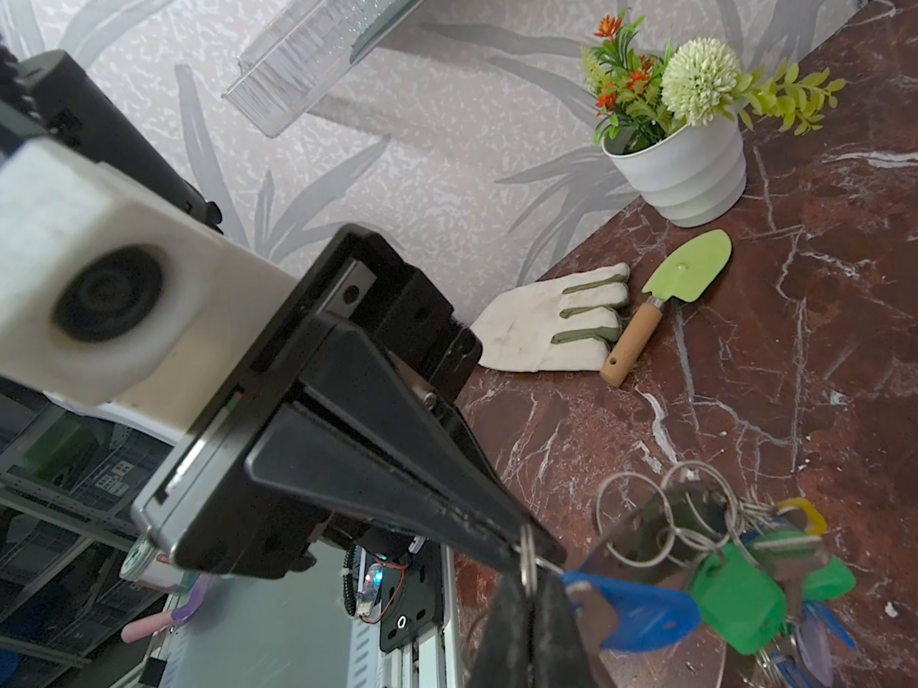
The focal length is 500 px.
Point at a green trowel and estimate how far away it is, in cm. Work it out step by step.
Pixel: (687, 272)
Edge pixels: (603, 365), (723, 232)
Apparent size = sqrt((723 - 603)^2 + (365 - 232)^2) = 179 px
Physical size: about 18.1 cm
Depth = focal length * physical size / apparent size = 500 * 18.1 / 179 = 50.6 cm
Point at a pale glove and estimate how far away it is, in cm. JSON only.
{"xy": [549, 324], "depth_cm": 57.7}
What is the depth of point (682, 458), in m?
0.390
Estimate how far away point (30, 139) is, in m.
0.078
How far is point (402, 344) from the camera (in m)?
0.176
